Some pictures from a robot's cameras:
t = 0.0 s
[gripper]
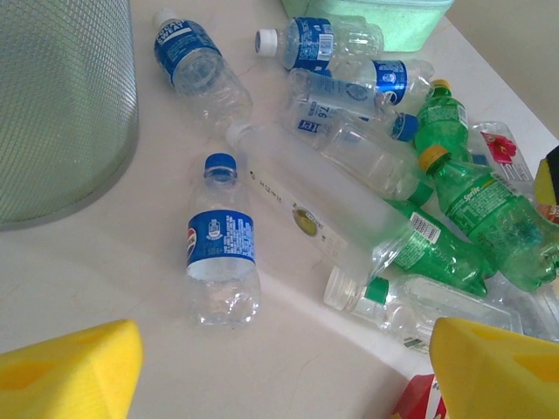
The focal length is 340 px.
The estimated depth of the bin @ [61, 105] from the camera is two hundred nine millimetres.
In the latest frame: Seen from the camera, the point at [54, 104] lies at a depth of two hundred five millimetres.
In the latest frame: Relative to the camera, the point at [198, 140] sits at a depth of three hundred seventy-two millimetres.
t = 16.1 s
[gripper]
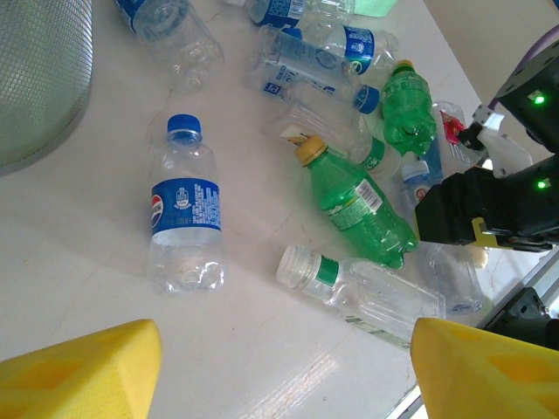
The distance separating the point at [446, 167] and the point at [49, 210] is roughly four hundred thirty-one millimetres.
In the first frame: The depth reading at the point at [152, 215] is three hundred twenty-three millimetres.
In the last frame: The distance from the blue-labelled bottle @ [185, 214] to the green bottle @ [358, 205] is one hundred sixty-five millimetres.
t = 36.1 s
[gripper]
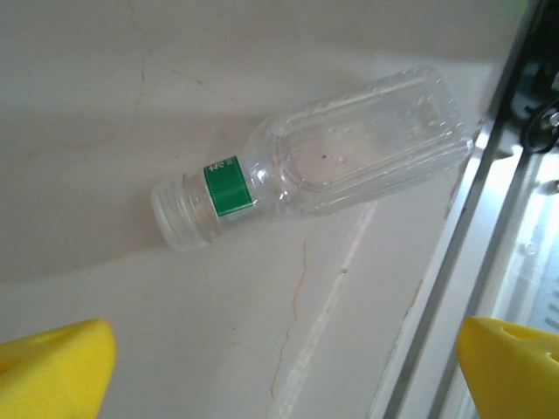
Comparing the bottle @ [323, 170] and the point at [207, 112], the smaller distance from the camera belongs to the bottle @ [323, 170].
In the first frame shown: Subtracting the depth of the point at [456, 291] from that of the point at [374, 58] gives one hundred twenty-four millimetres.
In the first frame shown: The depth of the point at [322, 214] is two hundred eighty millimetres.
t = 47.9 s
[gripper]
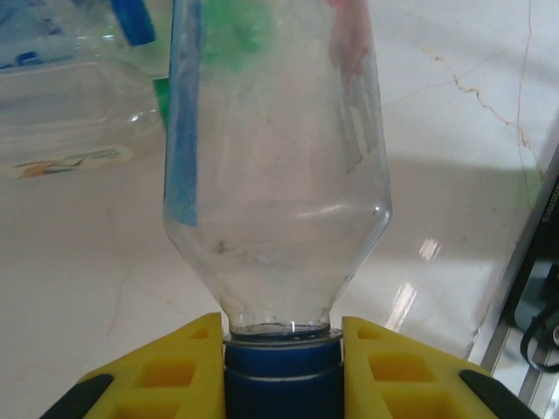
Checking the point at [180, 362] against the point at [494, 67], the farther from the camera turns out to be the point at [494, 67].
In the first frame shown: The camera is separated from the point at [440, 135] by three hundred ninety-nine millimetres.
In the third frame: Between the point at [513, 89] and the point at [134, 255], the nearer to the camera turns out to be the point at [134, 255].
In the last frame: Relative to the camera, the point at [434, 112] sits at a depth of two hundred sixty-two millimetres.
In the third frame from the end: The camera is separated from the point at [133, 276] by two hundred eighty-seven millimetres.
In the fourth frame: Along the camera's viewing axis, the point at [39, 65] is two hundred eight millimetres out.
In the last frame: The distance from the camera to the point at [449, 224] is two hundred forty-six millimetres.
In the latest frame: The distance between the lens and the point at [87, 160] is two hundred eighteen millimetres.
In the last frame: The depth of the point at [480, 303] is two hundred thirty-seven millimetres.
